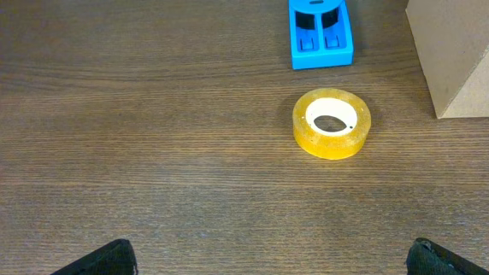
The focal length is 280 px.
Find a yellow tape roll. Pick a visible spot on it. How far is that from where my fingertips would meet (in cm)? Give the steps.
Where the fingertips would meet: pixel (272, 252), depth ≈ 9.5 cm
Yellow tape roll: pixel (333, 102), depth ≈ 21.2 cm
Forward = object depth - fingertip depth = 21.2 - 9.5 = 11.7 cm
Right of the fingertips ≈ 4.6 cm
Down from the fingertips ≈ -7.3 cm
Straight-line distance = √(forward² + right² + down²) = √(11.7² + 4.6² + (-7.3)²) = 14.5 cm
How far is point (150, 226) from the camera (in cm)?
19.7
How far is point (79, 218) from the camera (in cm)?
20.6
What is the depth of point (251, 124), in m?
0.23
